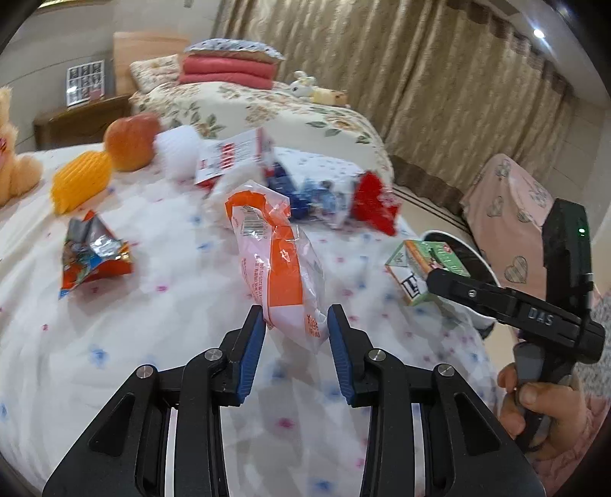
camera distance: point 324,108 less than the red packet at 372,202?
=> nope
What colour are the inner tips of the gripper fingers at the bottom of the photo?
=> Blue
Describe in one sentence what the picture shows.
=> A black gripper with blue-tipped fingers is at a crumpled wrapper over a cloth-covered surface scattered with small items, with a bed and curtains behind and a hand holding another device on the right.
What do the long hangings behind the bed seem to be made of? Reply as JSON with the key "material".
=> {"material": "fabric"}
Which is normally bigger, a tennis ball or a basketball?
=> A basketball is normally bigger than a tennis ball.
